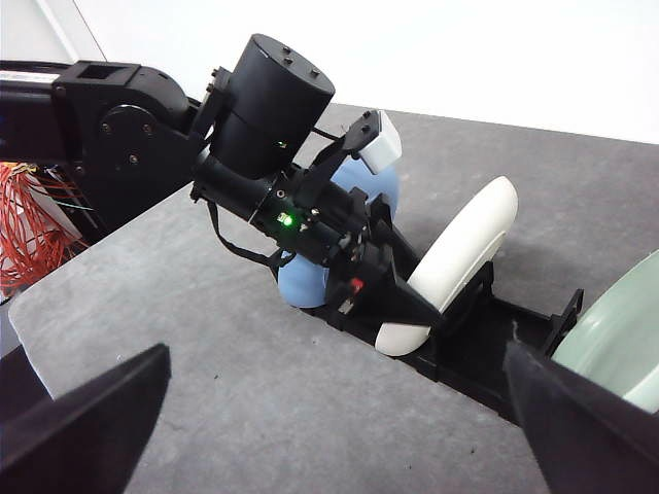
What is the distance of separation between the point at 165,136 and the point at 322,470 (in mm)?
321

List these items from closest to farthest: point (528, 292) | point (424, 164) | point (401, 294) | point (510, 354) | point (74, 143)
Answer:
point (510, 354)
point (74, 143)
point (401, 294)
point (528, 292)
point (424, 164)

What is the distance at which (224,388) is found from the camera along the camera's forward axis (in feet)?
1.75

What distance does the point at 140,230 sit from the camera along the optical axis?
2.895 feet

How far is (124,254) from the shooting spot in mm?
827

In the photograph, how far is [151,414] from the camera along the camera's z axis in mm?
103

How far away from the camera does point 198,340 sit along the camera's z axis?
61.0cm

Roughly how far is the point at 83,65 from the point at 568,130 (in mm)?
700

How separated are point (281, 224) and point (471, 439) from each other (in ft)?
0.85

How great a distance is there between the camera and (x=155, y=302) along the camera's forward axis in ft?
2.29

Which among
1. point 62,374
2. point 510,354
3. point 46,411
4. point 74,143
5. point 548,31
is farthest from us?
point 548,31

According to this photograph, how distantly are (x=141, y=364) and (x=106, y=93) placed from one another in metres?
0.23

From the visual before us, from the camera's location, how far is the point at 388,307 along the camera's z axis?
0.36 meters

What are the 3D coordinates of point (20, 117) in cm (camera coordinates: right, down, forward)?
(-18.7, -7.5, 27.5)

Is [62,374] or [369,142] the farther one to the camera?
[62,374]

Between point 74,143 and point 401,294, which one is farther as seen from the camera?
point 401,294

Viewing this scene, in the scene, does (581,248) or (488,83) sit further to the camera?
(488,83)

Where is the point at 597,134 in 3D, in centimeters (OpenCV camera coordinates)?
(39.8, -17.1, 71.9)

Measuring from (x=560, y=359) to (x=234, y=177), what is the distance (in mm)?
329

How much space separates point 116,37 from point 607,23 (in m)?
1.77

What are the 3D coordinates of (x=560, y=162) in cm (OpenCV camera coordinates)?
(32.8, -12.4, 69.1)

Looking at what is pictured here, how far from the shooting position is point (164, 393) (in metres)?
0.11

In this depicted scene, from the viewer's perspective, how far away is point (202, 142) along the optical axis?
310 mm
